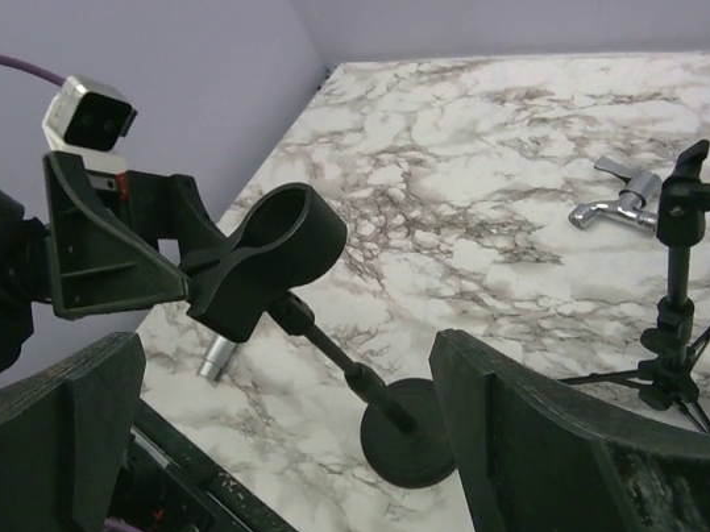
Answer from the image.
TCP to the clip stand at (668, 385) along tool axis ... 10.3 centimetres
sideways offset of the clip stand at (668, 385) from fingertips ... right: 27.9 centimetres
